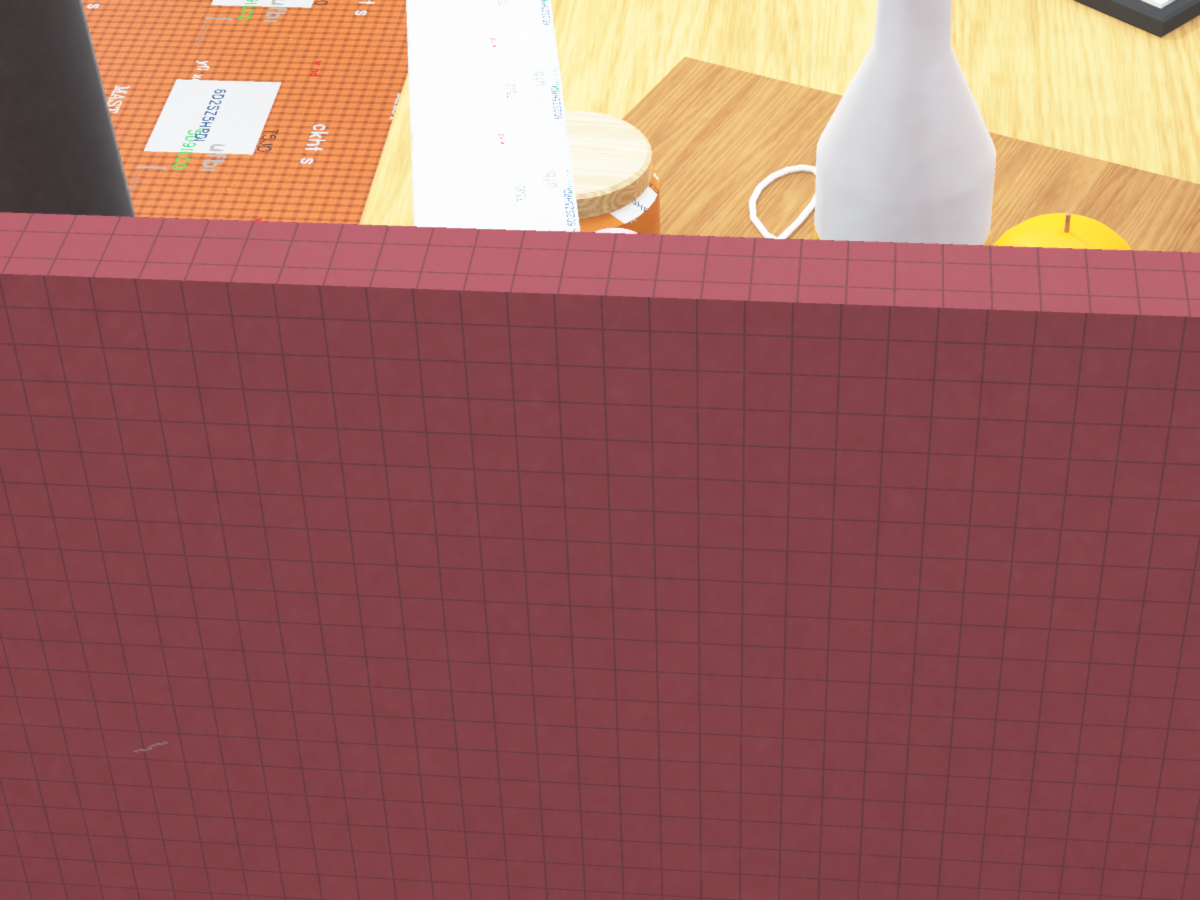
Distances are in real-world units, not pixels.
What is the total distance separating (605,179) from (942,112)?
0.749ft

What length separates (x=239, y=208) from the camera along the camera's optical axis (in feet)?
8.280

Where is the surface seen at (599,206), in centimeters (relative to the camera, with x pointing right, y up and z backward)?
(0.0, 11.8, -118.4)

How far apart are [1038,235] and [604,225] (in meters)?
0.210

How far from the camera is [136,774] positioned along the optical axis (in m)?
0.534

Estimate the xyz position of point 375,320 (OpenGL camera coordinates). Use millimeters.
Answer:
(-41, 24, -448)

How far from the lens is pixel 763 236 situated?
4.343 feet

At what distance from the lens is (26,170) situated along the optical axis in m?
0.764

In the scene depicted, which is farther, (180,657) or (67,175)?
(67,175)

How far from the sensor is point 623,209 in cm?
119.5

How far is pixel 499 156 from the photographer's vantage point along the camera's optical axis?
2.829 ft

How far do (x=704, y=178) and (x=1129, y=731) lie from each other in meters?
0.904

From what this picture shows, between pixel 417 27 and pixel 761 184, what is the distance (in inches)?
17.86

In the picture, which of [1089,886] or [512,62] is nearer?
[1089,886]

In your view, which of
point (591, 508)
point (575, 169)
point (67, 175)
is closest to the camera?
point (591, 508)

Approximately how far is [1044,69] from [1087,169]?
0.111 m

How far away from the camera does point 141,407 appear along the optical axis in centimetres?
46.8

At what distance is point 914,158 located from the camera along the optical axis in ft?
3.309

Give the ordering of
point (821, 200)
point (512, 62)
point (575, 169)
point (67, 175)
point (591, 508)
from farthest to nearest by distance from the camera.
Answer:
point (575, 169)
point (821, 200)
point (512, 62)
point (67, 175)
point (591, 508)

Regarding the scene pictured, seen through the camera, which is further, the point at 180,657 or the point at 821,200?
the point at 821,200

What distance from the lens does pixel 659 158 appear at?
139.0cm

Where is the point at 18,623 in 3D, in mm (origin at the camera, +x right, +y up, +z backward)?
(-121, -36, -508)

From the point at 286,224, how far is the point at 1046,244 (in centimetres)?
77.3
